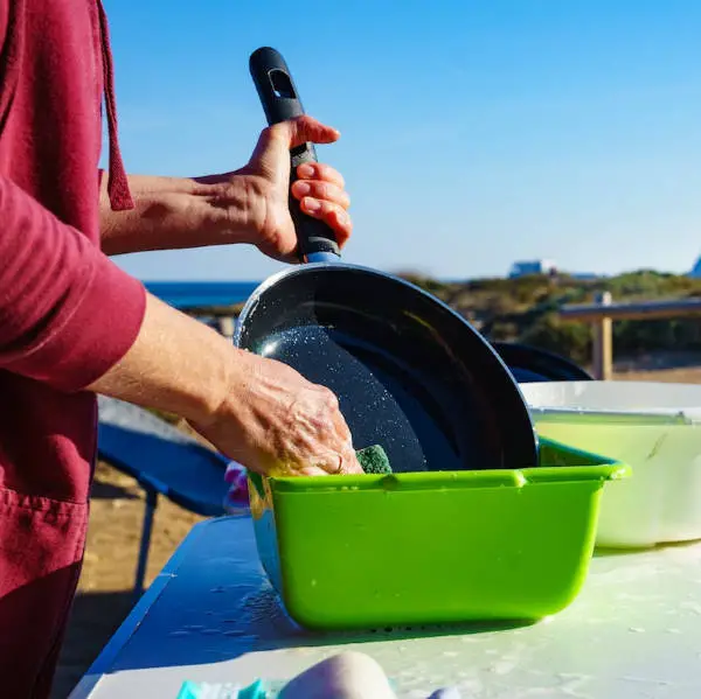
closer to camera (pixel column 29, row 47 vs the pan handle grip)	pixel column 29, row 47
range to the frying pan at column 382, row 342 (inches)	45
camera range to pixel column 29, row 558 (inches)	35
camera depth of pixel column 417, row 295 (inches)	43
pixel column 687, row 539 depth from viewpoint (inches)	43
